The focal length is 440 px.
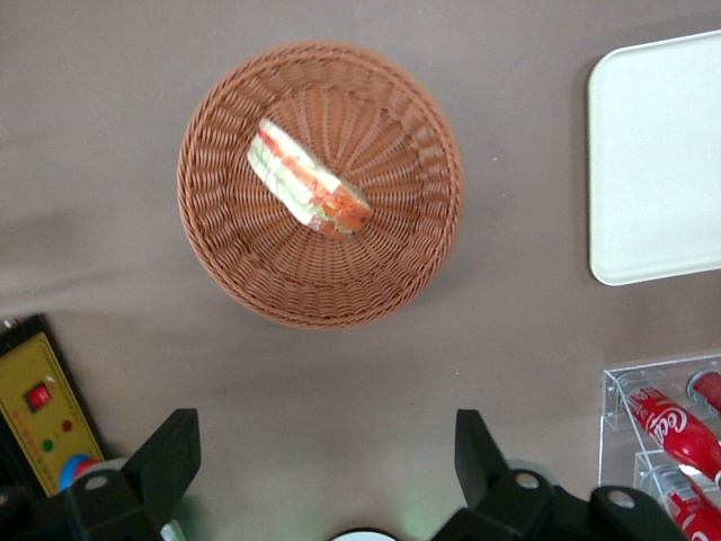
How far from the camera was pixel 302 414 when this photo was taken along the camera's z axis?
0.594 metres

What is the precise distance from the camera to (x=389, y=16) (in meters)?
0.449

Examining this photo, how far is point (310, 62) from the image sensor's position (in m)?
0.419

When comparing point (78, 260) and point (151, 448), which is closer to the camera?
point (151, 448)

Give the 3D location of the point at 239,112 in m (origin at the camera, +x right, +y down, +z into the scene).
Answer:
(-0.128, -0.169, 0.447)

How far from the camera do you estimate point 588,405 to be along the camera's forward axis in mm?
598

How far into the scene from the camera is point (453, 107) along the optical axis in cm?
47.7

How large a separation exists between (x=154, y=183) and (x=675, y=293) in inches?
25.53

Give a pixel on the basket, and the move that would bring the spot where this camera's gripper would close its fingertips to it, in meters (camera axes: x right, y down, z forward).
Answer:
[383,264], offset (0.036, -0.067, 0.353)

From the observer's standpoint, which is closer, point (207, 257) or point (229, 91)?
point (229, 91)

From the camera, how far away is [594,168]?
0.497 meters

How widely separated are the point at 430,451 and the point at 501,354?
0.573 feet

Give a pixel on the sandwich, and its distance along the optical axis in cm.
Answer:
[306, 180], 38.7 cm

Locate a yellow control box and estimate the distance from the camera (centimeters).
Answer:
[41,411], 50.4 centimeters

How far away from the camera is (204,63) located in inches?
18.07

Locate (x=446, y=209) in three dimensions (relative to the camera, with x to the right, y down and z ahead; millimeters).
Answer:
(87, -71, 459)

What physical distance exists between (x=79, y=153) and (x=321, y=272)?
0.985 feet

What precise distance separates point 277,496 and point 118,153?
19.88 inches

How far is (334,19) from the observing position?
449mm
